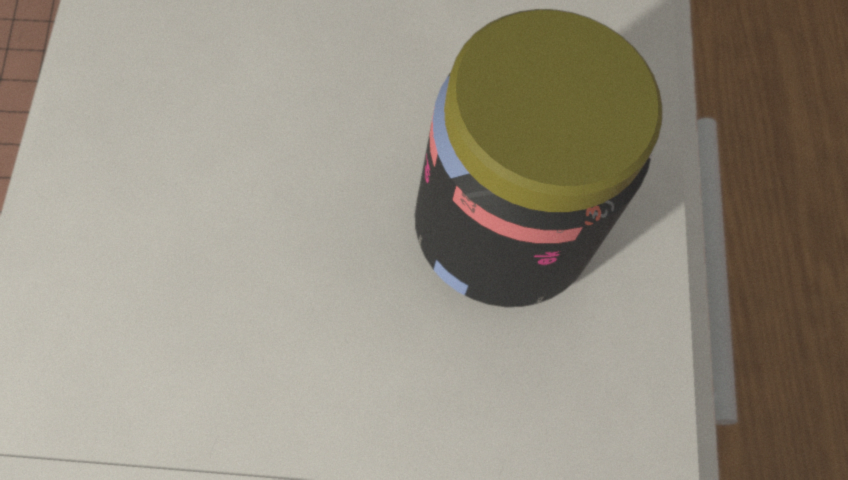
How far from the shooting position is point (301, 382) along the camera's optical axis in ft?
1.065

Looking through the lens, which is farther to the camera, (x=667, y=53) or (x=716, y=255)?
(x=716, y=255)

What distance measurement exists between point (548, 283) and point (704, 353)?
8.0cm

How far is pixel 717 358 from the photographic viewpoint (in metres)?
0.418

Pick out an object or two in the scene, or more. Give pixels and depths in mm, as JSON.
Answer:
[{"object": "jar", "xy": [533, 154], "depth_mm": 260}]

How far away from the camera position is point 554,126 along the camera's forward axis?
264mm

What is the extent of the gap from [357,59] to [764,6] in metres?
1.557

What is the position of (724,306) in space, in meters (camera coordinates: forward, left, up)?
(0.428, -0.140, -0.031)

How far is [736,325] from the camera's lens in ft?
4.830

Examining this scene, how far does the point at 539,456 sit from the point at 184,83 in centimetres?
20.0

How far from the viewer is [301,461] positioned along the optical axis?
1.029 feet

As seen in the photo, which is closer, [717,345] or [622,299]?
[622,299]

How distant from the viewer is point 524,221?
272 millimetres

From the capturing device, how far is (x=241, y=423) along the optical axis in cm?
31.7

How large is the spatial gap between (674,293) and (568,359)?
0.051m

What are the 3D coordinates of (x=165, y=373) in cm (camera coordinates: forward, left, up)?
(32.1, 9.0, -4.7)

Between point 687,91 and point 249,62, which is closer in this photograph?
point 249,62

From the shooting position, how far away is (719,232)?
44.3 cm
